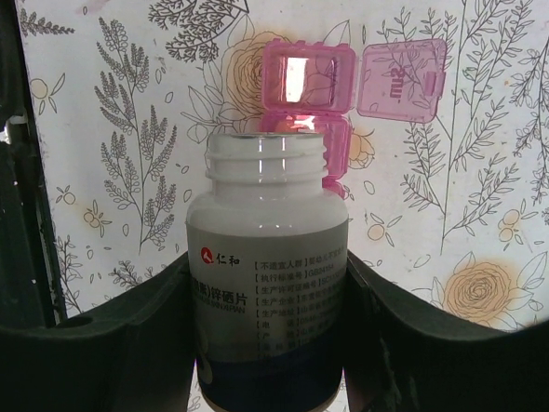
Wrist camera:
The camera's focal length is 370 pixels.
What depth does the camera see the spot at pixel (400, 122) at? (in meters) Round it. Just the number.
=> 0.18
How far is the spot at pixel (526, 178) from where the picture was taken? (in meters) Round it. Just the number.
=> 0.19
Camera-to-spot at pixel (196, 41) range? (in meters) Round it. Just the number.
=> 0.16
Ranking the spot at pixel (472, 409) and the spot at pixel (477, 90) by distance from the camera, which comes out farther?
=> spot at pixel (477, 90)
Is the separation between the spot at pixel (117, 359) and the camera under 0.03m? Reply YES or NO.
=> NO
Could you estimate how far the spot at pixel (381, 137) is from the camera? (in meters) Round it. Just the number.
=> 0.18
